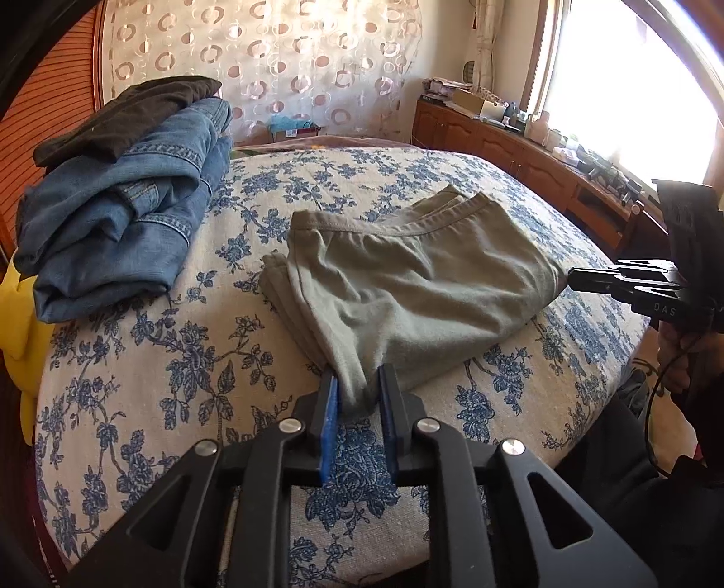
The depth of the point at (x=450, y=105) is 61.8 inches.
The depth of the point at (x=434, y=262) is 7.5 inches.
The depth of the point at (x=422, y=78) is 65.5 inches.
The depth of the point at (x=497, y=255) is 7.1 inches.
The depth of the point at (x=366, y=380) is 4.6 inches.
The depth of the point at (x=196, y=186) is 7.6 inches.
